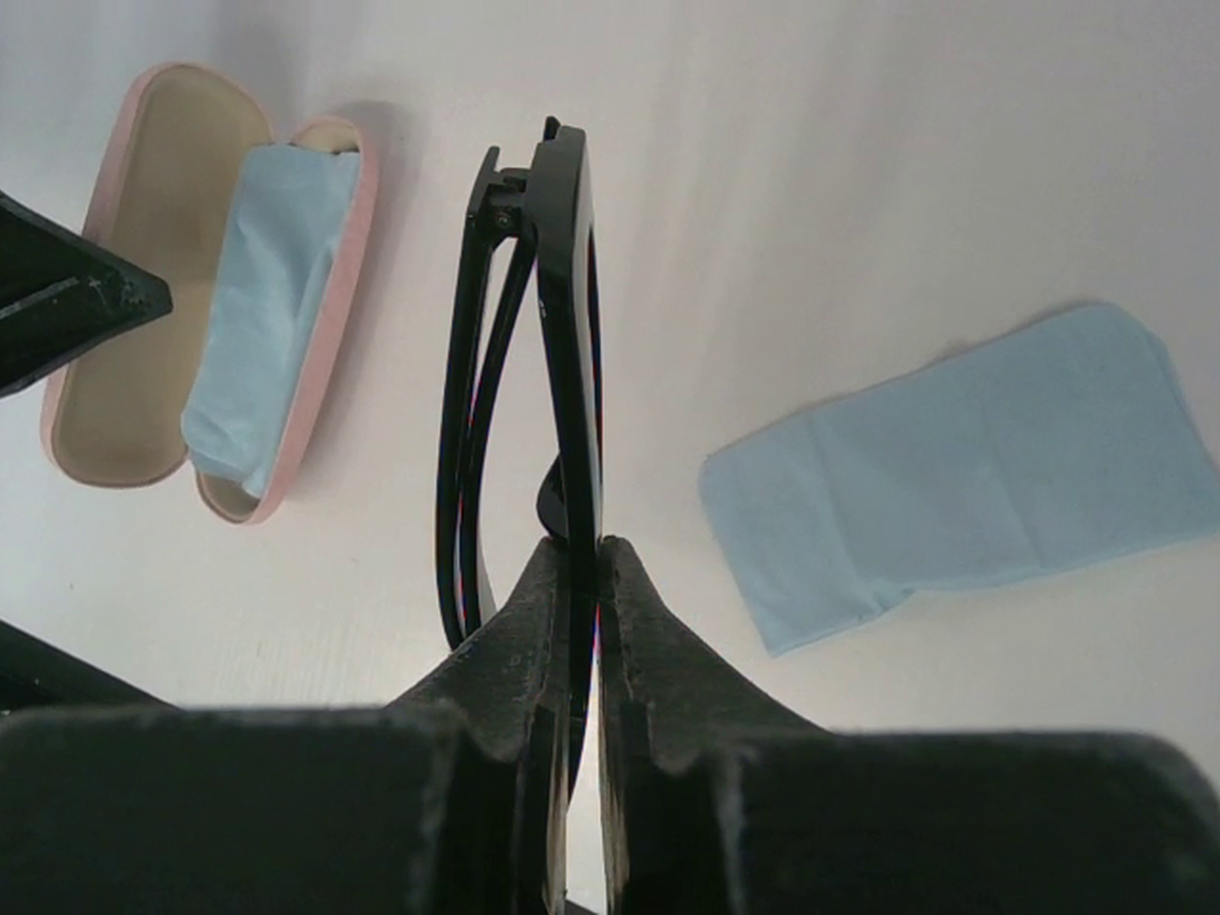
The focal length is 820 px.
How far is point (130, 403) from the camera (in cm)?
32.0
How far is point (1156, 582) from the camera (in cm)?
22.3
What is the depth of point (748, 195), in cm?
27.0
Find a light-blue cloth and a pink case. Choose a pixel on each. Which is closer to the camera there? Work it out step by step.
Light-blue cloth: at (1007, 467), depth ≈ 23.6 cm
Pink case: at (193, 122), depth ≈ 29.9 cm
Comparison: 23.6 < 29.9
Closer to the camera: light-blue cloth
